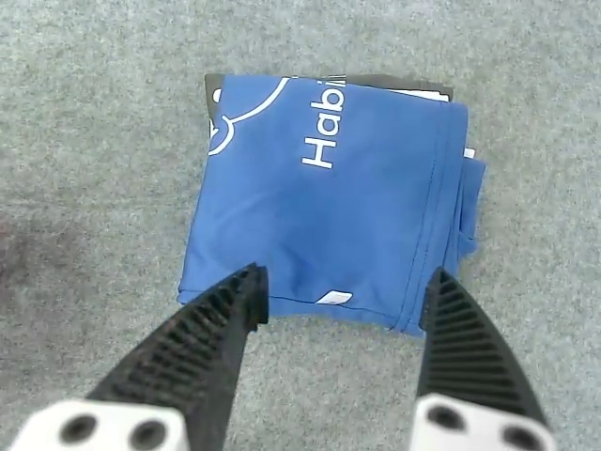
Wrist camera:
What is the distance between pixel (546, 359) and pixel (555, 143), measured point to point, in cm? 17.3cm.
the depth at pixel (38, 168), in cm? 28.8cm.
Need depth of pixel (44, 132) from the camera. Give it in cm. 28.9cm.
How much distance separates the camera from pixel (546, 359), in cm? 34.0cm.
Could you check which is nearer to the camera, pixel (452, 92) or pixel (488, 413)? Pixel (488, 413).
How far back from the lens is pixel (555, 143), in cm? 34.6cm.
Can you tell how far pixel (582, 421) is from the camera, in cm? 34.4cm.
